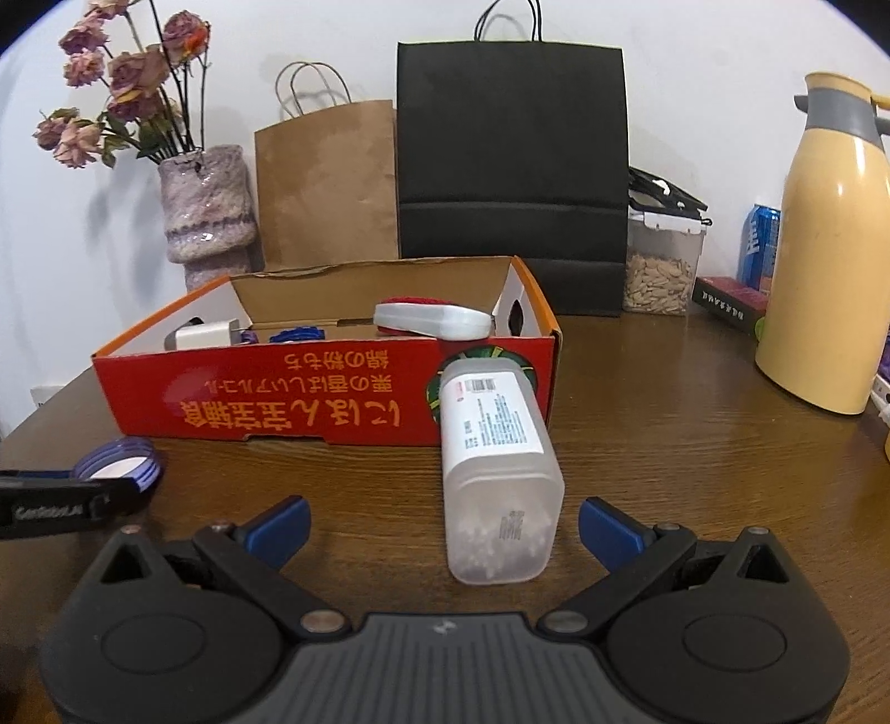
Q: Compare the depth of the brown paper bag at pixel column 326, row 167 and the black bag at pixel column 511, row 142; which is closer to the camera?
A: the black bag
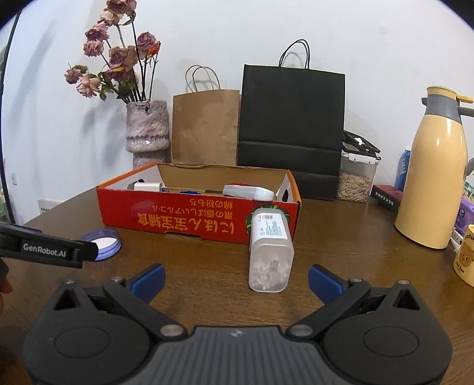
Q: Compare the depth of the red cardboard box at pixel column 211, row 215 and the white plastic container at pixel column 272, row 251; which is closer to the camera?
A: the white plastic container
